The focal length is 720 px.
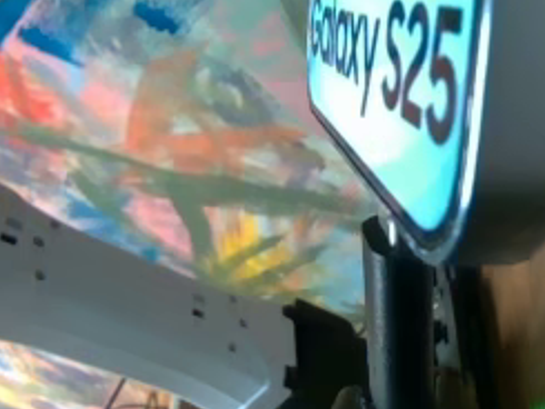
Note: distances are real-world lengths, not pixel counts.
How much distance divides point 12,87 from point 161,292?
74.8cm

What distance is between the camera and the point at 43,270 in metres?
0.379

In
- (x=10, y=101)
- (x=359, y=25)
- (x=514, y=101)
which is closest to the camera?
(x=514, y=101)

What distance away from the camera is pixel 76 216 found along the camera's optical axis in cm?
130.3

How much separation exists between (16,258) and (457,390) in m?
0.320

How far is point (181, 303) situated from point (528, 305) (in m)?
0.234

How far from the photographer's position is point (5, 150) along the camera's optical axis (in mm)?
1173

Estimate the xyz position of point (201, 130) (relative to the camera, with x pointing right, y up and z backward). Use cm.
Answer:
(-10.3, 11.4, -112.1)

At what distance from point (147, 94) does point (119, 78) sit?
0.149 feet

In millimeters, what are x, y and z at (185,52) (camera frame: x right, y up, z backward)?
(-114, 207, -1001)

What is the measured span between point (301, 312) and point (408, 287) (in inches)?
15.51

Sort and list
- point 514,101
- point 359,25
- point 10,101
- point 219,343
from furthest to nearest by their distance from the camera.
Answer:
point 10,101 > point 219,343 > point 359,25 > point 514,101

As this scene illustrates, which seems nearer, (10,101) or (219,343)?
(219,343)

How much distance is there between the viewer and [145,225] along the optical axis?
1.317 m

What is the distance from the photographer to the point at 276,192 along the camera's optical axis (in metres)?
1.232

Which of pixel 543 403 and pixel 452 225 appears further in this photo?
pixel 543 403

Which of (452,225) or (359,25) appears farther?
(359,25)

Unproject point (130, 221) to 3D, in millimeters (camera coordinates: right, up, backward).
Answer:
(-241, -28, -1312)

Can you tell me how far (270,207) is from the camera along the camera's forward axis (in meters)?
1.266

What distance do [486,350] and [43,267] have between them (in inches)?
12.04

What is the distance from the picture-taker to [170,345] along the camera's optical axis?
0.410 metres

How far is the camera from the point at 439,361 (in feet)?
1.704

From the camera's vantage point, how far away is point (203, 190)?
1.239 m
